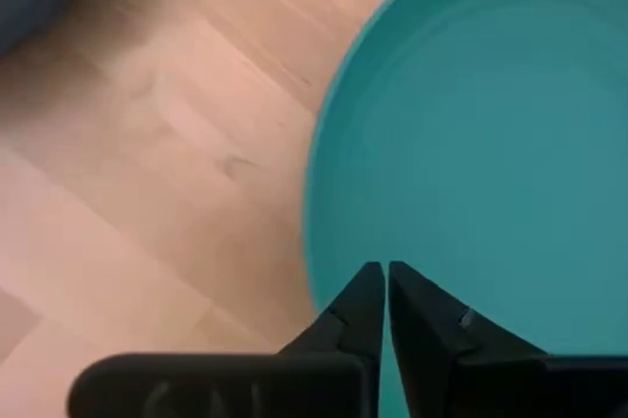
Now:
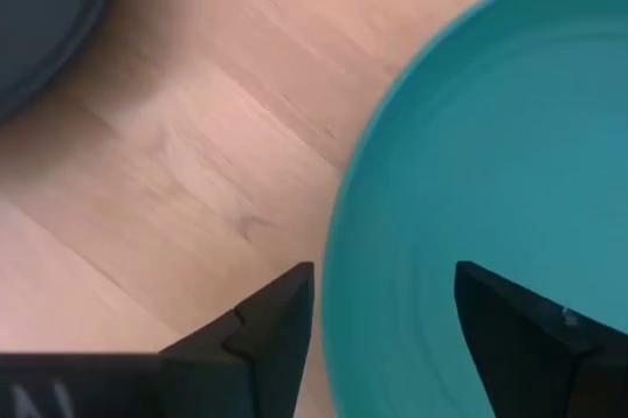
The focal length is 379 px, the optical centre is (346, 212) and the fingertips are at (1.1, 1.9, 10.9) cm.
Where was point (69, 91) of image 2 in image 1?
[57, 34]
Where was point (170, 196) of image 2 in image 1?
[160, 139]
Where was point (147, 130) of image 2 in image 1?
[137, 75]
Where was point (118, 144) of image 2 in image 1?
[108, 88]
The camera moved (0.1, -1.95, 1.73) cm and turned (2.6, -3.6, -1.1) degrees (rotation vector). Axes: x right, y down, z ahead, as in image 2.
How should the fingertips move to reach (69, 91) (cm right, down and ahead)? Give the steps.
Match in image 1: (57, 34)
Lens distortion: small
Without the rotation = (57, 34) rotated by (-2.6, 3.6, 1.1) degrees = (101, 57)
Shift in y = 57 − 91 = -34 px
Pixels from centre = 57 − 212 = -155 px
Depth = (focal length × move down − pixels from centre × move ahead) / shift = (379 × (-1.95) − (-155) × 1.73) / (-34) = (-739.05 − (-268.15)) / (-34) = -470.9 / (-34) = 13.8 cm
Right of the camera ≈ -10.2 cm
Down from the camera ≈ -4.5 cm
Offset = (right, down, depth) − fingertips = (-10.2, -4.5, 13.8) − (1.1, 1.9, 10.9) = (-11.3, -6.4, 2.9) cm
Between the fingers? no
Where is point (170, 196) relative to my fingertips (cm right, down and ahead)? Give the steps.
Match in image 1: (160, 139)
Lens distortion: small
Without the rotation = (160, 139) rotated by (-2.6, 3.6, 1.1) degrees = (191, 155)
Shift in y = 155 − 196 = -41 px
Pixels from centre = 155 − 212 = -57 px
Depth = (focal length × move down − pixels from centre × move ahead) / shift = (379 × (-1.95) − (-57) × 1.73) / (-41) = (-739.05 − (-98.61)) / (-41) = -640.44 / (-41) = 15.6 cm
Right of the camera = (x − centre x) × depth / focal length = (170 − 346) × 15.6 / 379 = -7.2 cm
Down from the camera = (y − centre y) × depth / focal length = (196 − 212) × 15.6 / 379 = -0.7 cm
Offset = (right, down, depth) − fingertips = (-7.2, -0.7, 15.6) − (1.1, 1.9, 10.9) = (-8.3, -2.6, 4.7) cm
Between the fingers? no
